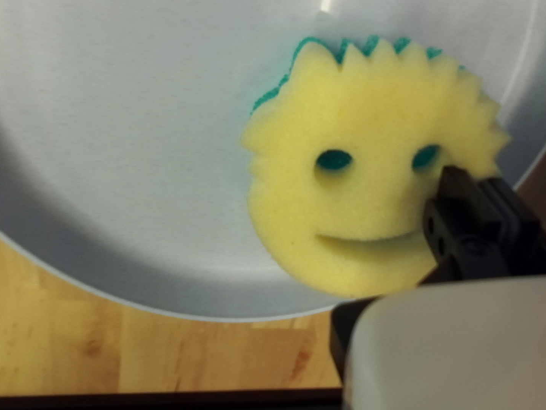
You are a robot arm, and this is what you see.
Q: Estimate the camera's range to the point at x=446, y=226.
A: I'd say 4.9in.
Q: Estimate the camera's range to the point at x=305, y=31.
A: I'd say 6.1in.
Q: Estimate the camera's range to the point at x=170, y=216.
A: I'd say 7.5in.
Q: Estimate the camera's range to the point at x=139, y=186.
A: I'd say 7.1in.
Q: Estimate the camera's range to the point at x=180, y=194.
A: I'd say 7.3in.
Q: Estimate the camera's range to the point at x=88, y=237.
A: I'd say 7.3in.
